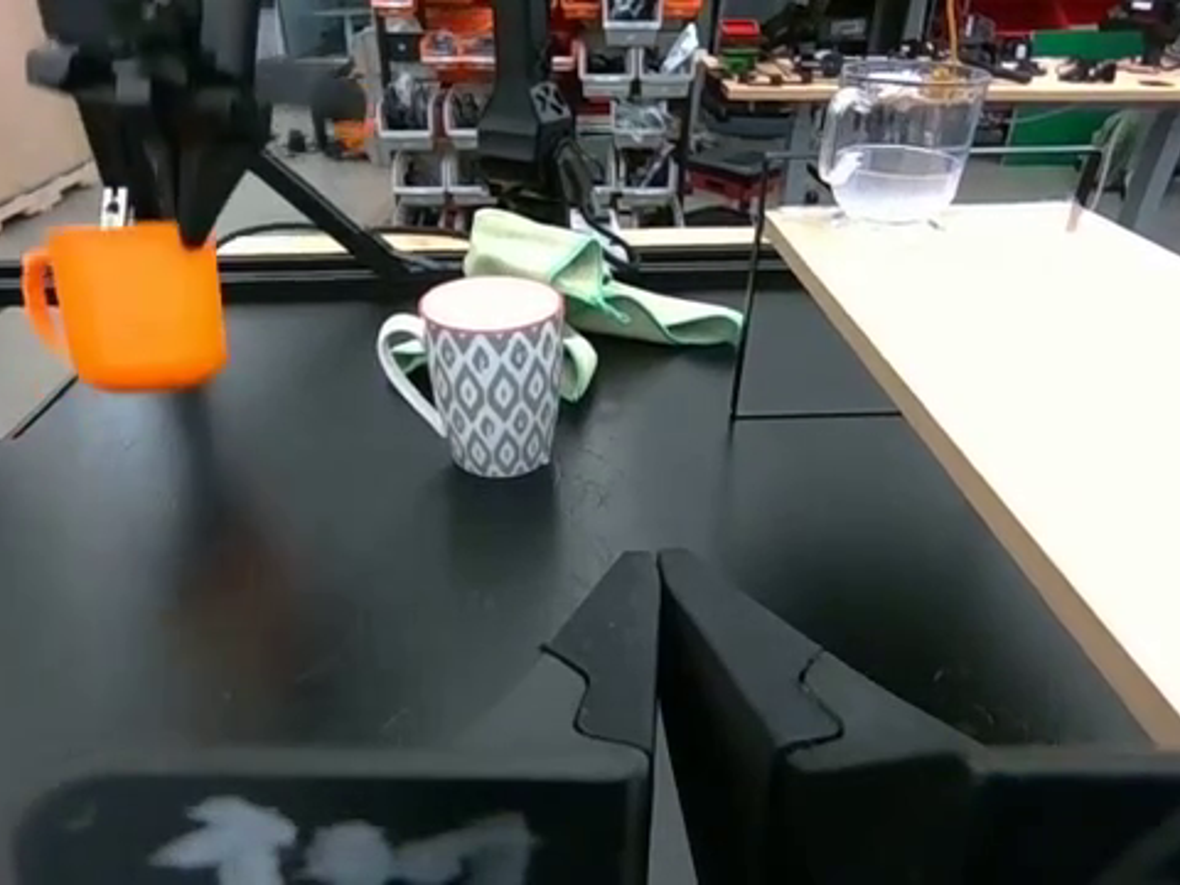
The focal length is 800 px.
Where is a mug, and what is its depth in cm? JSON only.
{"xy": [141, 301], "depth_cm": 43.4}
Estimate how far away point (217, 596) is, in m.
0.41
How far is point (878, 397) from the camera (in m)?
0.59
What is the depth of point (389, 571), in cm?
42.7
